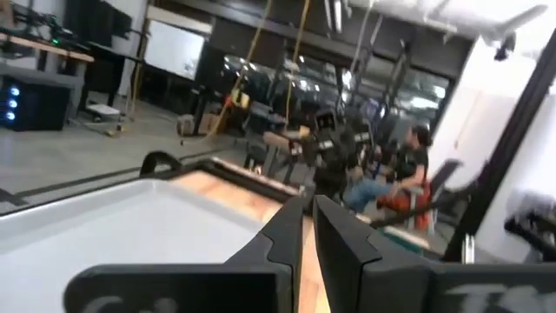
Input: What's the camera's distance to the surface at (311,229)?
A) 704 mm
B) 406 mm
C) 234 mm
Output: A) 704 mm
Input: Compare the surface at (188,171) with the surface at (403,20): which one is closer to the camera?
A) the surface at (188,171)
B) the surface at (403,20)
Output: A) the surface at (188,171)
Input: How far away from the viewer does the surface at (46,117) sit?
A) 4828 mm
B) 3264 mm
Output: B) 3264 mm
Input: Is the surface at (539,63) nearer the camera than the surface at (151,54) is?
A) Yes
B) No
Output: A) Yes
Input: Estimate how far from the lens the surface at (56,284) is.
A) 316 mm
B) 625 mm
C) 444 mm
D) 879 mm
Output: A) 316 mm
